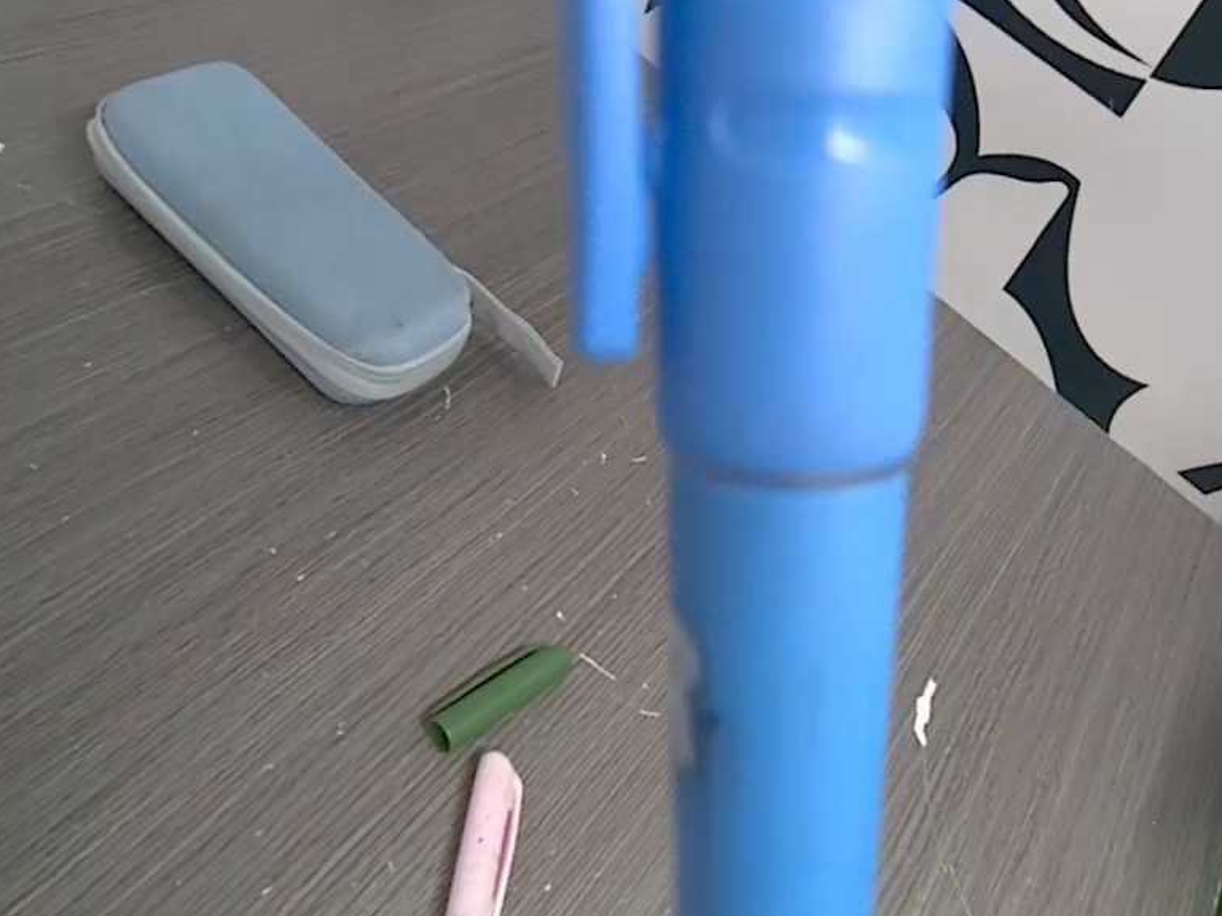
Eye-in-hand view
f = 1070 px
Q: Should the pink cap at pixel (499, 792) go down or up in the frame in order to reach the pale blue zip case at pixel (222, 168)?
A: Up.
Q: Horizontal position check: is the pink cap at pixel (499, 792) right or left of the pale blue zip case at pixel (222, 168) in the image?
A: Right.
